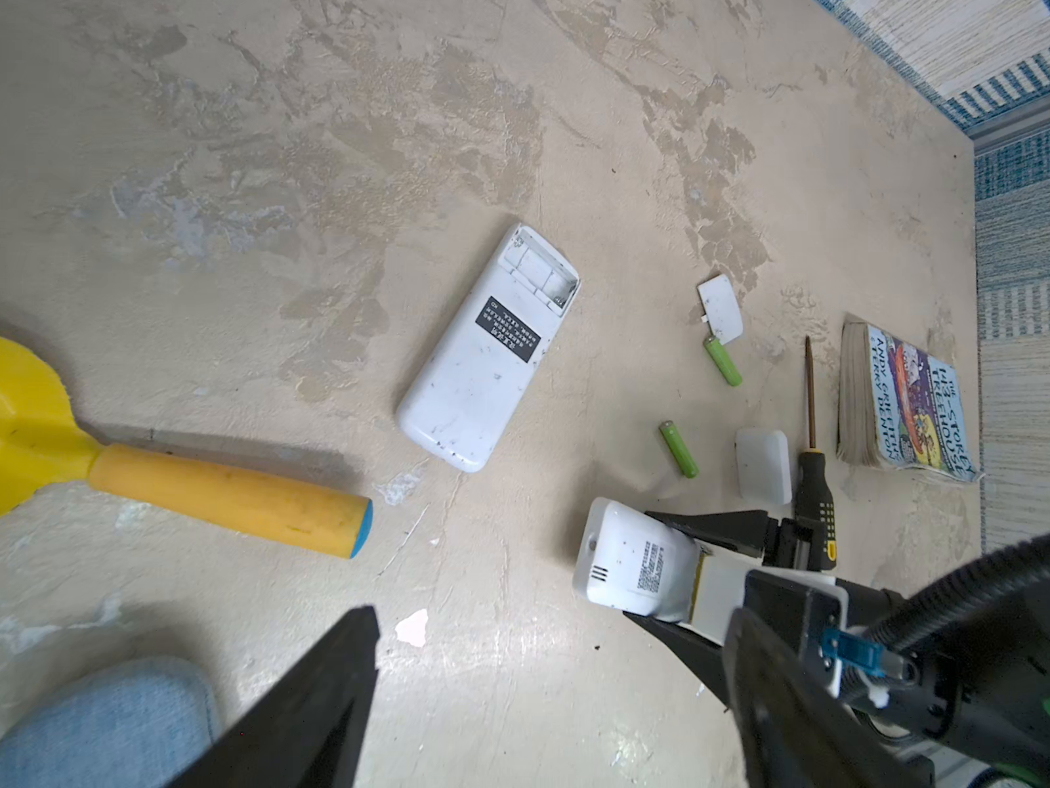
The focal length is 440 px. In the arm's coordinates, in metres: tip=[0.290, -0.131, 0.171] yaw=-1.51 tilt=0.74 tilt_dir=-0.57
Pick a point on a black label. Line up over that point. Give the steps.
Black label: pixel (502, 324)
Spot straight below the gripper: (401, 517)
Offset right in the picture: about 0.046 m
Offset up in the picture: about 0.097 m
Picture right, in the arm's axes = (cos(yaw), sin(yaw)) = (cos(-1.51), sin(-1.51)) = (0.061, -0.998)
Picture up, in the arm's axes = (-sin(yaw), cos(yaw)) = (0.998, 0.061)
Move = offset right * picture right + offset up * picture up = 0.046 * (0.061, -0.998) + 0.097 * (0.998, 0.061) = (0.100, -0.040) m
Target = tip + move = (0.290, -0.131) + (0.100, -0.040) = (0.390, -0.171) m
Length of the move = sqrt(0.100^2 + (-0.040)^2) = 0.108 m
Lined up before moving (within 0.02 m)? 0.108 >= 0.02, so no
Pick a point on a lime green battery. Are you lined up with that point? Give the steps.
Lime green battery: pixel (668, 428)
Spot straight below the gripper: (401, 517)
Offset right in the picture: about 0.179 m
Offset up in the picture: about 0.044 m
Picture right, in the arm's axes = (cos(yaw), sin(yaw)) = (cos(-1.51), sin(-1.51)) = (0.061, -0.998)
Picture up, in the arm's axes = (-sin(yaw), cos(yaw)) = (0.998, 0.061)
Move = offset right * picture right + offset up * picture up = 0.179 * (0.061, -0.998) + 0.044 * (0.998, 0.061) = (0.055, -0.176) m
Target = tip + move = (0.290, -0.131) + (0.055, -0.176) = (0.345, -0.307) m
Length of the move = sqrt(0.055^2 + (-0.176)^2) = 0.184 m
Lined up (within 0.02 m)? 0.184 >= 0.02, so no
